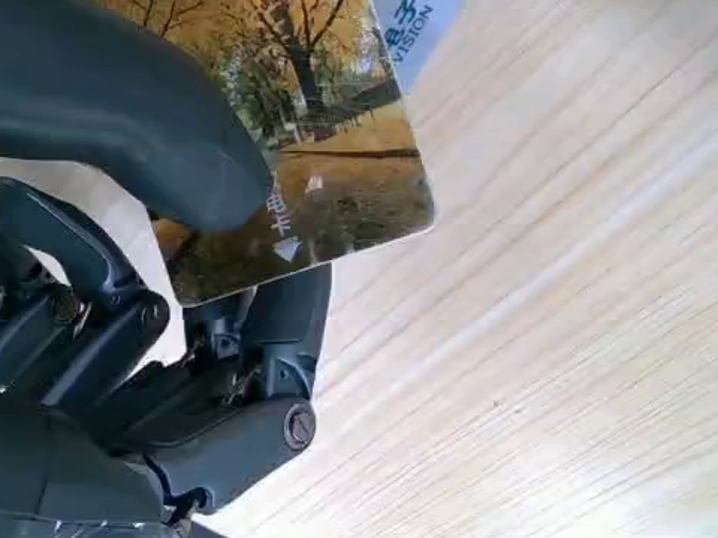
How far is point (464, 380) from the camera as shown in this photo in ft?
0.653

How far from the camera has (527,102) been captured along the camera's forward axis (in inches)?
5.96

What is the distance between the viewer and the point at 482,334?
189 mm

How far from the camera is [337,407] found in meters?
0.200

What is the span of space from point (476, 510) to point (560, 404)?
0.055 metres

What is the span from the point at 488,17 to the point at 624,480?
167 millimetres

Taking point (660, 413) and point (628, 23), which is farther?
point (660, 413)

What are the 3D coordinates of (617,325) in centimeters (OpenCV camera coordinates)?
(7.0, 1.6, 19.3)

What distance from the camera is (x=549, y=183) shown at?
0.537 ft

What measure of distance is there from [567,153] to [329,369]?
0.281ft

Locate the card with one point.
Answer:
[277,139]

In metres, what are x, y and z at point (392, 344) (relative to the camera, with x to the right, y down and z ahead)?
(0.009, 0.021, 0.188)

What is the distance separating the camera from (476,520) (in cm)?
23.9

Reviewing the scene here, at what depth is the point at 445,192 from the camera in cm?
16.1

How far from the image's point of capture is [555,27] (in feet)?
0.467

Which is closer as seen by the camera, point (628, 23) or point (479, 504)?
point (628, 23)
